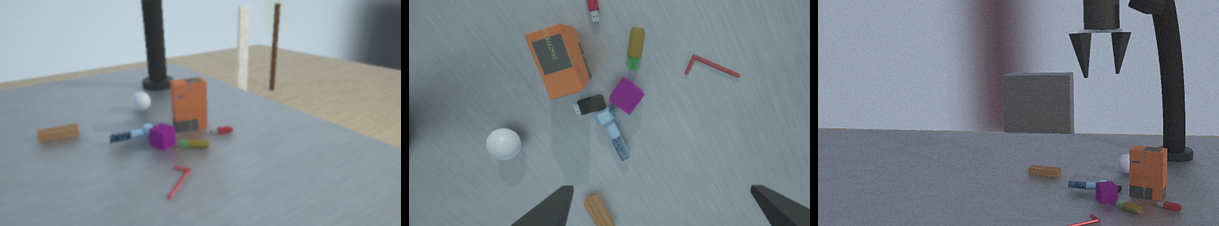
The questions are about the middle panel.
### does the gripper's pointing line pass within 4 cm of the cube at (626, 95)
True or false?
True.

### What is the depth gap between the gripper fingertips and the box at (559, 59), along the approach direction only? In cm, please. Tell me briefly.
Something like 14.3 cm.

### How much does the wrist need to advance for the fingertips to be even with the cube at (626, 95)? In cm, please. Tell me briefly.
20.5 cm from the fingertips.

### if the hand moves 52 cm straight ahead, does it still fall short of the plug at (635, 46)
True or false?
False.

